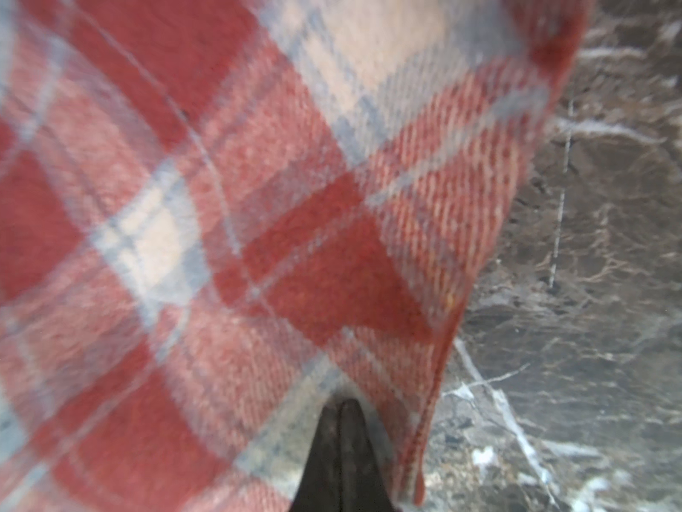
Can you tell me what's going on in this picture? A soft plaid cloth is spread over a dark, veined surface that looks like marble, covering most of the left side of the view. The tip of a dark gripper pokes in from the bottom edge, over the cloth near its border. The image is a little blurry.
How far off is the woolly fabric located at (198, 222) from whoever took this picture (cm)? 8.7
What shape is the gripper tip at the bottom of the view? Tapered, narrowing towards the top
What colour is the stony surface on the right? It is a dark grey-brown with whitish veins.
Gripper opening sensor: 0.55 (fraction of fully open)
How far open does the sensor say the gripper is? The sensor reads 0.55 of fully open.
